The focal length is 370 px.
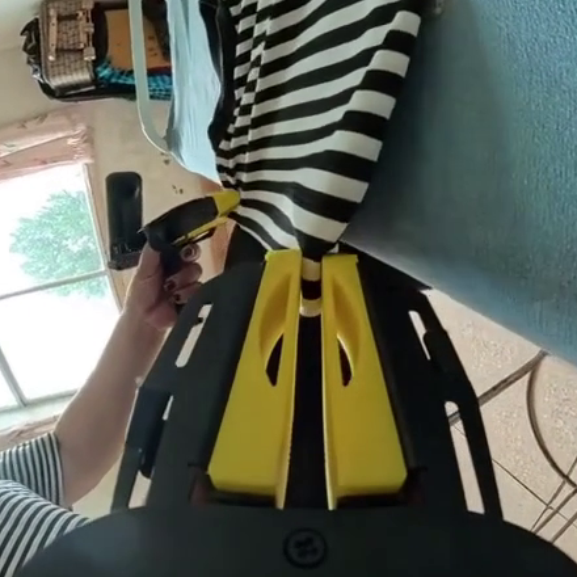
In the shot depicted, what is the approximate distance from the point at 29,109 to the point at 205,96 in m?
3.22

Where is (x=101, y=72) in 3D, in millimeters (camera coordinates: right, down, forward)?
(-1406, -1562, 2243)

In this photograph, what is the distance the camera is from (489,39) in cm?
12.6

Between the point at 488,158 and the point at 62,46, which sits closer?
the point at 488,158

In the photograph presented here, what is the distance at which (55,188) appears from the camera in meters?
3.32

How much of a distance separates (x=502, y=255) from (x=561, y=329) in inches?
1.74

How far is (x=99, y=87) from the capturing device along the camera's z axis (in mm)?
2394

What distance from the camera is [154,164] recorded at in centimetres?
349.8

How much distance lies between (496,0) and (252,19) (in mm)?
277

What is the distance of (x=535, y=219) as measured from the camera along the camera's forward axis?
13.2cm

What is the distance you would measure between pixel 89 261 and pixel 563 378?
428.5cm

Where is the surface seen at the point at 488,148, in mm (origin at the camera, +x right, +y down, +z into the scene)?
(92, -63, 146)

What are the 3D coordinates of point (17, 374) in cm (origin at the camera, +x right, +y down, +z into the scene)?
(-344.7, 113.0, 392.1)

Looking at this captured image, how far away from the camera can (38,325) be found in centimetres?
384.8

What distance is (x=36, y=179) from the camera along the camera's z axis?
318.9 cm

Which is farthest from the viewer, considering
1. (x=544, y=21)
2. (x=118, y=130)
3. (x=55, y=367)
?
(x=55, y=367)

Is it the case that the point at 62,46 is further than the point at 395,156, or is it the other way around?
the point at 62,46

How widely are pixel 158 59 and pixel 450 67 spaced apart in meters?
2.97

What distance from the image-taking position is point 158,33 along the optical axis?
89.15 inches

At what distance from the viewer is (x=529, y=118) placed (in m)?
0.12

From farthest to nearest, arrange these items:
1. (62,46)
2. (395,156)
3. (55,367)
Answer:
(55,367)
(62,46)
(395,156)

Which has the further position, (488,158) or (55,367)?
(55,367)

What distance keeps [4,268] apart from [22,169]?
3.983 ft
